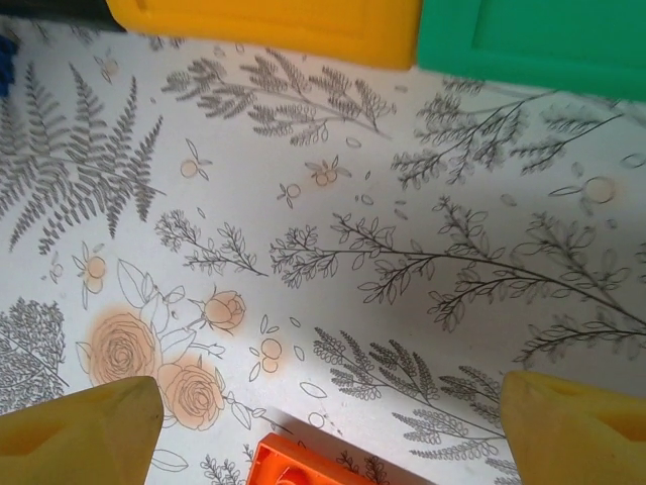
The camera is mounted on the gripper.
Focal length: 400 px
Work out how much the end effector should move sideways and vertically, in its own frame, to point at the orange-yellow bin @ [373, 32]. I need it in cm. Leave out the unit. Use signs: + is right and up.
(+1.4, +7.9)
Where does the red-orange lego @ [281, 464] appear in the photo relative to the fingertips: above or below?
below
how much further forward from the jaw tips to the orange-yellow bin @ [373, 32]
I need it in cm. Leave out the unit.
6.5
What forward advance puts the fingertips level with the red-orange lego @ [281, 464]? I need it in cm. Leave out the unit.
2.8
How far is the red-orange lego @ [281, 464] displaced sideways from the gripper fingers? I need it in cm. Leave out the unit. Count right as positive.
-1.8
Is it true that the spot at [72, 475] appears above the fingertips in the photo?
no
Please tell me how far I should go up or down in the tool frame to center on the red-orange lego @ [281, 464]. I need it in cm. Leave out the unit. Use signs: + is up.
-6.5
